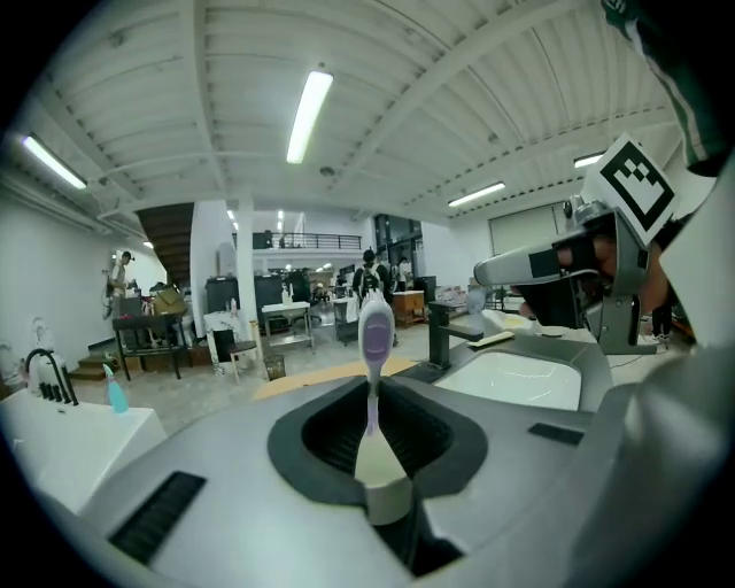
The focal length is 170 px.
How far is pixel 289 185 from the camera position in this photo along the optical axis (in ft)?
8.505

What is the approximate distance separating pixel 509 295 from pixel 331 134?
500.7cm

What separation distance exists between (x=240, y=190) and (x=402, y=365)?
10.864ft

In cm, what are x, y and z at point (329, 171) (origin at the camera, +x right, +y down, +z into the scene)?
(-51.9, -152.9, 191.4)

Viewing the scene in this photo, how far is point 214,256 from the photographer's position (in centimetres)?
279.5

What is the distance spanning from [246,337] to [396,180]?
11.564ft

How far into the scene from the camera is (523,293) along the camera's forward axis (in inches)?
5.55

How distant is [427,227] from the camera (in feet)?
16.717

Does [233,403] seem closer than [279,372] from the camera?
Yes

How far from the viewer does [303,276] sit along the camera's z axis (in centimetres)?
379.0

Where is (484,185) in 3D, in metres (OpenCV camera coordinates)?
(2.324, -2.166, 2.821)

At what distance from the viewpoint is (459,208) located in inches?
162.04

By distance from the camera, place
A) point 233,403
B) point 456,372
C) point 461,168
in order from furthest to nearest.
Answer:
point 461,168 → point 233,403 → point 456,372

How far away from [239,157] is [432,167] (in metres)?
2.917

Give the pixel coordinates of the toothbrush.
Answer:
[377,334]

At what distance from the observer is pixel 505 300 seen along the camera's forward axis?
3.815 m

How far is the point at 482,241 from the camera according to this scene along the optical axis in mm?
4181

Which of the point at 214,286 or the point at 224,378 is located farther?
the point at 214,286
